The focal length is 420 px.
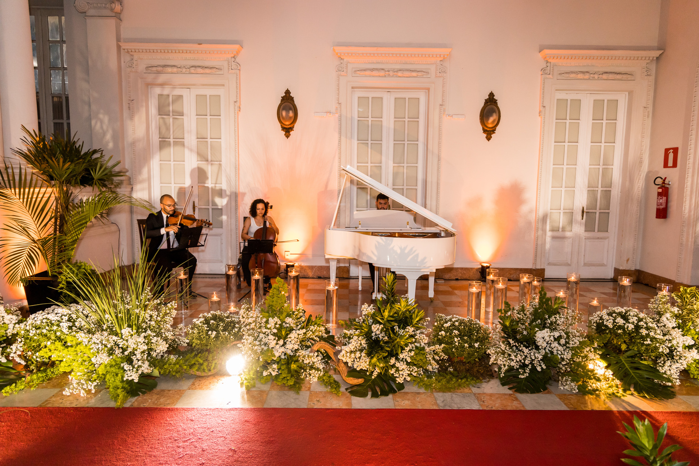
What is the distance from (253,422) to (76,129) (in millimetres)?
5992

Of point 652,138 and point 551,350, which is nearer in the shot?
point 551,350

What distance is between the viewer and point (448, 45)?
20.8 ft

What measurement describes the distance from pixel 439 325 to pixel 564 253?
13.9ft

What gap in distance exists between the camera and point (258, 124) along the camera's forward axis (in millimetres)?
6449

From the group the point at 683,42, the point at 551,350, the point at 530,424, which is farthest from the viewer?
the point at 683,42

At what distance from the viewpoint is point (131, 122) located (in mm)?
6469

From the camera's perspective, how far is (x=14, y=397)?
2895 millimetres

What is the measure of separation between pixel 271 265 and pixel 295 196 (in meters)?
1.57

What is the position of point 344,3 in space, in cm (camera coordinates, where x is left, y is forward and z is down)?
(7, 623, -343)

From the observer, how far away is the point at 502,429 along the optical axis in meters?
2.58

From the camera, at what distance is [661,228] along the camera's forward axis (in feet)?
20.4

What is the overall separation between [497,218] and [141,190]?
565 cm

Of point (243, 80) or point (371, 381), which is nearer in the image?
point (371, 381)

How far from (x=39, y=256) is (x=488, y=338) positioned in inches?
169

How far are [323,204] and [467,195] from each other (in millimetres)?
2268

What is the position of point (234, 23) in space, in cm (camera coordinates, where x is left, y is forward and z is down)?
(172, 628, -315)

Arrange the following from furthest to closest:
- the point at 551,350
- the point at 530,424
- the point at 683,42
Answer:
the point at 683,42, the point at 551,350, the point at 530,424

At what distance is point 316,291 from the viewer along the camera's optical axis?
5.86m

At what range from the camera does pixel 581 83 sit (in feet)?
21.1

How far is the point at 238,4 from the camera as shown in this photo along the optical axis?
625 cm

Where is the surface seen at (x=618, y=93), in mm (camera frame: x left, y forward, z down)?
(-4196, 6508, -2171)

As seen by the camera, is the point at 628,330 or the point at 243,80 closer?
the point at 628,330
